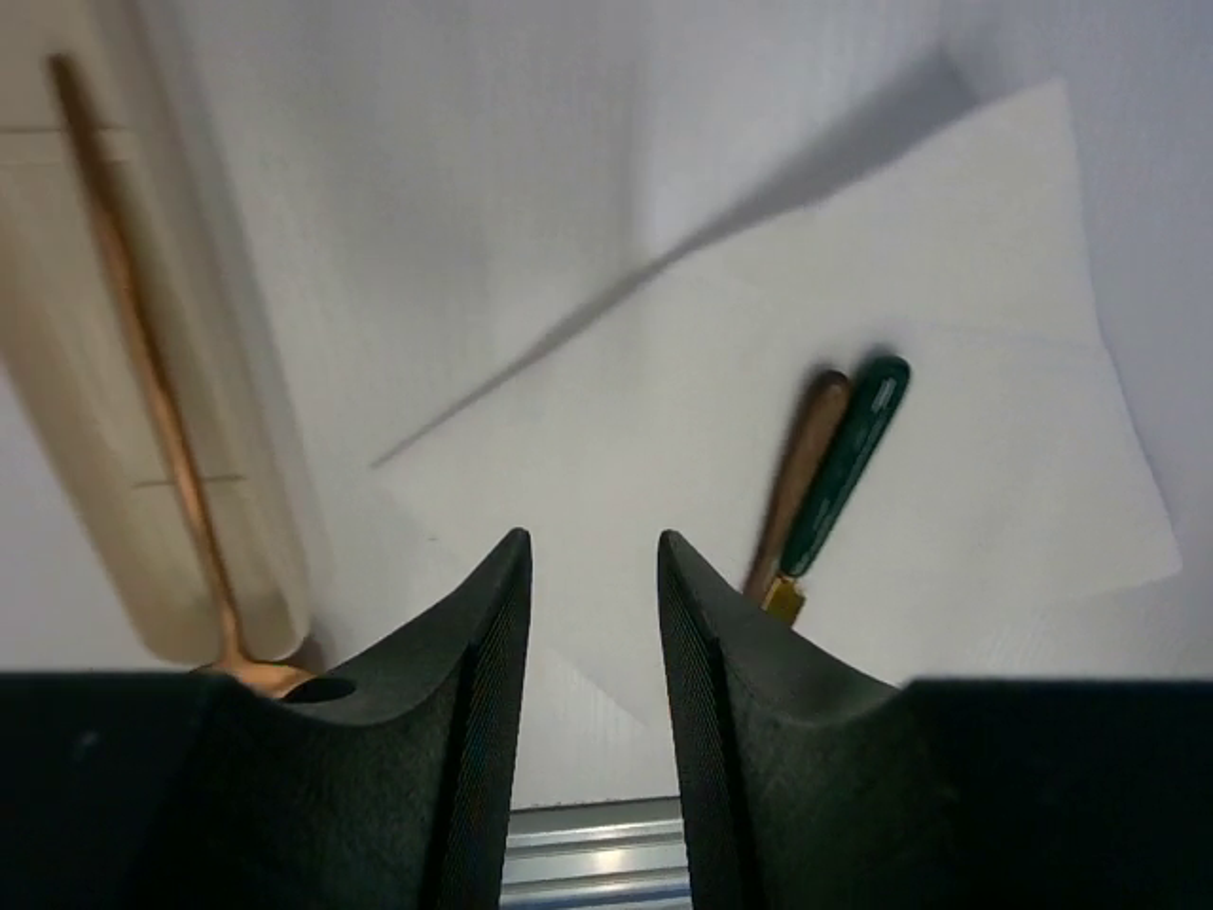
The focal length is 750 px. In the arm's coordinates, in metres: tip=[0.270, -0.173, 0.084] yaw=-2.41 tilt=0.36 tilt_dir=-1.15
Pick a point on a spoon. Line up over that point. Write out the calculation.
Spoon: at (150, 349)
Where the gripper would land: (562, 387)
Gap right in the image ≈ -0.107 m
Gap up in the image ≈ 0.017 m
Image right, in the arm's axes = (cos(yaw), sin(yaw)) = (cos(-2.41), sin(-2.41)) = (-0.744, -0.668)
Image up, in the arm's axes = (-sin(yaw), cos(yaw)) = (0.668, -0.744)
Move = gap right · image right + gap up · image up = -0.107 · (-0.744, -0.668) + 0.017 · (0.668, -0.744) = (0.091, 0.059) m
Target = tip + move = (0.270, -0.173) + (0.091, 0.059) = (0.361, -0.114) m
Length of the move = √(0.091² + 0.059²) = 0.108 m
Lined up before the move (within 0.02 m)? 0.108 ≥ 0.02, so no
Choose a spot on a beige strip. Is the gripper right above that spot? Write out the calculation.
Beige strip: at (76, 476)
Where the gripper would land: (562, 387)
Gap right in the image ≈ -0.140 m
Gap up in the image ≈ -0.022 m
Image right, in the arm's axes = (cos(yaw), sin(yaw)) = (cos(-2.41), sin(-2.41)) = (-0.744, -0.668)
Image up, in the arm's axes = (-sin(yaw), cos(yaw)) = (0.668, -0.744)
Move = gap right · image right + gap up · image up = -0.140 · (-0.744, -0.668) + (-0.022) · (0.668, -0.744) = (0.089, 0.110) m
Target = tip + move = (0.270, -0.173) + (0.089, 0.110) = (0.359, -0.063) m
Length of the move = √(0.089² + 0.110²) = 0.141 m
Lined up (within 0.02 m)? 0.141 ≥ 0.02, so no
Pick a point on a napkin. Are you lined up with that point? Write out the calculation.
Napkin: at (948, 285)
Where the gripper would land: (562, 387)
Gap right in the image ≈ 0.109 m
Gap up in the image ≈ 0.029 m
Image right, in the arm's axes = (cos(yaw), sin(yaw)) = (cos(-2.41), sin(-2.41)) = (-0.744, -0.668)
Image up, in the arm's axes = (-sin(yaw), cos(yaw)) = (0.668, -0.744)
Move = gap right · image right + gap up · image up = 0.109 · (-0.744, -0.668) + 0.029 · (0.668, -0.744) = (-0.062, -0.094) m
Target = tip + move = (0.270, -0.173) + (-0.062, -0.094) = (0.208, -0.267) m
Length of the move = √((-0.062)² + (-0.094)²) = 0.113 m
Lined up (within 0.02 m)? 0.113 ≥ 0.02, so no
